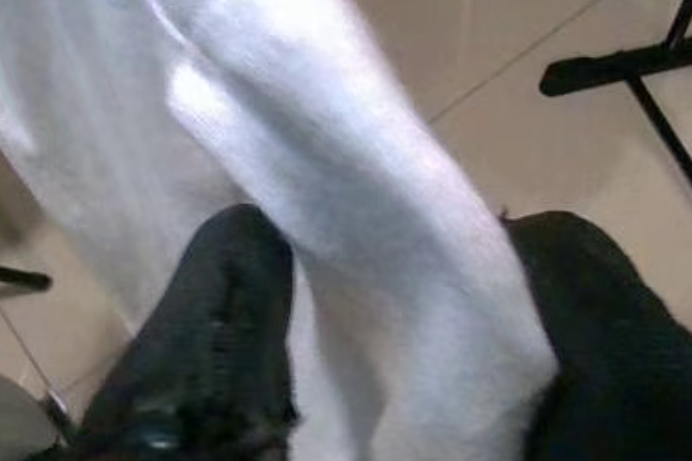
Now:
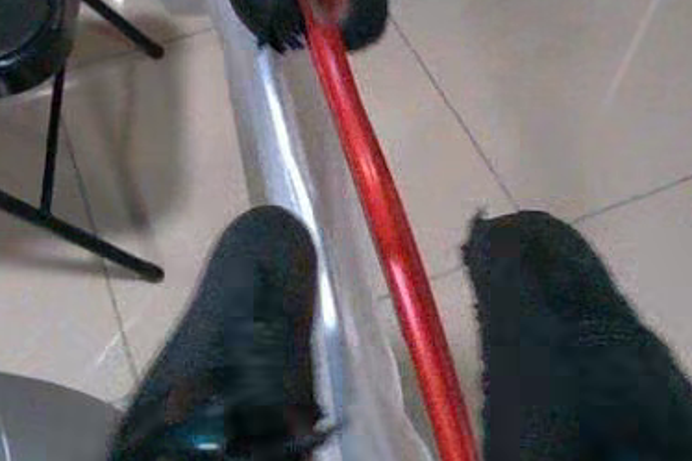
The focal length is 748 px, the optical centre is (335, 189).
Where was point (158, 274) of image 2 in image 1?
[45, 282]
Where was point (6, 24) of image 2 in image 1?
out of view
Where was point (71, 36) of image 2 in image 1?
out of view
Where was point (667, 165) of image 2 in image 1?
[501, 47]
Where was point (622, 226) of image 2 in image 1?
[475, 111]
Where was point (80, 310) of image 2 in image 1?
out of view
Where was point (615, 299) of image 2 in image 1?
on the gripper
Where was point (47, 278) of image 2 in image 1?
out of view
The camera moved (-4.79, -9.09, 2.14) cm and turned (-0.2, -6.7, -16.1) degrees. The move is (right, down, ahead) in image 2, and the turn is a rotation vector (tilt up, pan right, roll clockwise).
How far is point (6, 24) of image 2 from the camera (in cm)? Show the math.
Same point in image 1: out of view, so can't triangulate
Depth ≈ 73.9 cm
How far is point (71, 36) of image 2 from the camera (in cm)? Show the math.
Same point in image 1: out of view, so can't triangulate
Depth ≈ 78.7 cm
